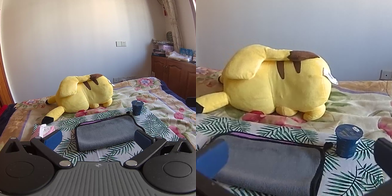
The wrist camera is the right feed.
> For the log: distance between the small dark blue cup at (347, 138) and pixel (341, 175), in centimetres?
It's about 8.9 cm.
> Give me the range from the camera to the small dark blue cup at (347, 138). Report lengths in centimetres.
It's roughly 50.2 cm from the lens.
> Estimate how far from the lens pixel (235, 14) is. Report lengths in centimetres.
Approximately 174.0 cm.
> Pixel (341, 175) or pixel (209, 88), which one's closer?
Pixel (341, 175) is closer to the camera.
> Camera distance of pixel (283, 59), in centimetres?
I'd estimate 73.3 cm.
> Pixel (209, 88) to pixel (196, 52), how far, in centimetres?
About 127.9 cm apart.
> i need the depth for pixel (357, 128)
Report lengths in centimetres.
I'd say 53.3 cm.
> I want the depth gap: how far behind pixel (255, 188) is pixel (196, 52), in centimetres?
I'd say 157.0 cm.
